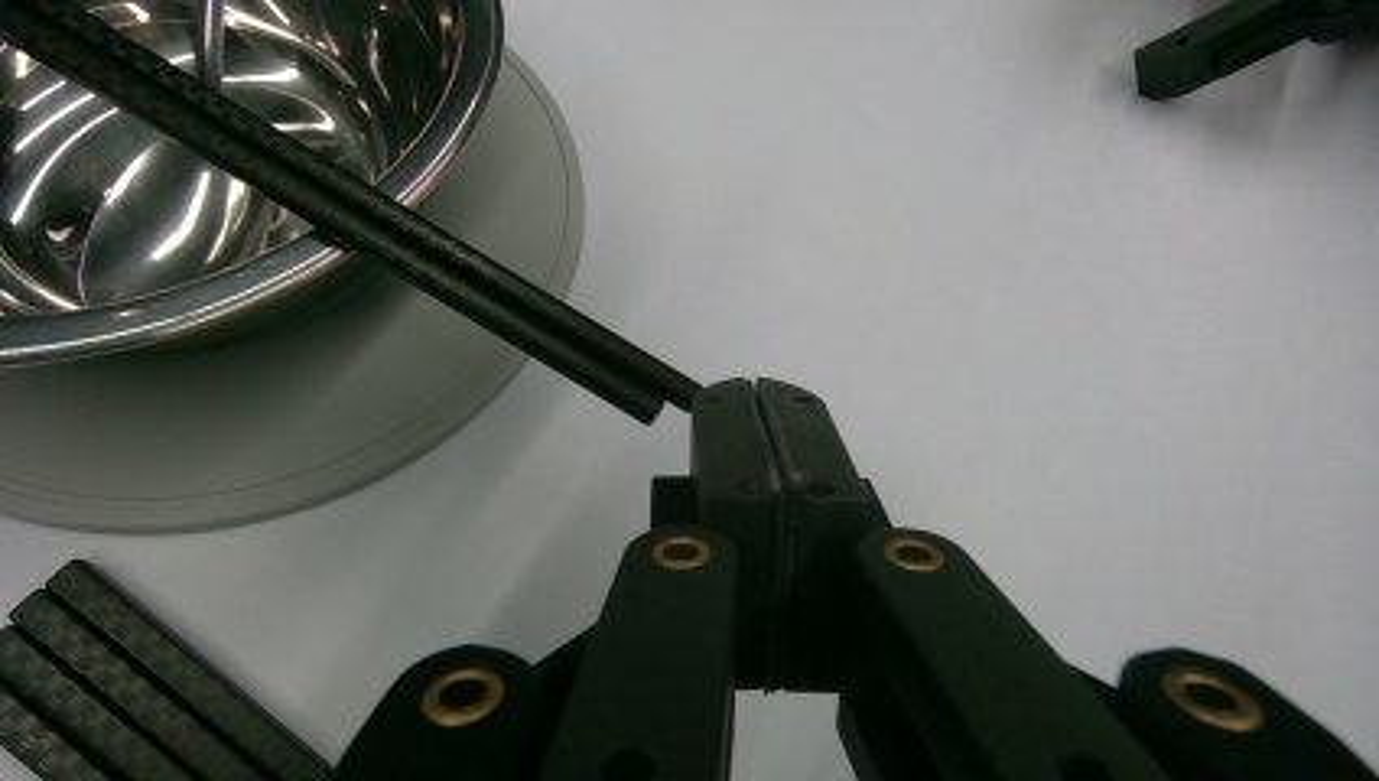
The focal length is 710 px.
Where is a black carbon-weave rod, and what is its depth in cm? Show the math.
Pixel: (408, 258)
Edge pixels: (324, 240), (359, 181)
Apparent size = sqrt((359 - 324)^2 + (240 - 181)^2) = 69 px
Physical size ≈ 1.0 cm
Depth = focal length * physical size / apparent size = 710 * 1.0 / 69 = 10.3 cm
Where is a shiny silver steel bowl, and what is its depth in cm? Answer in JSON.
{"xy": [157, 200], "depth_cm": 14.0}
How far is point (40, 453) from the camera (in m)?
0.132
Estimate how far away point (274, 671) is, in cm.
12.7
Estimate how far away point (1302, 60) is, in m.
0.248
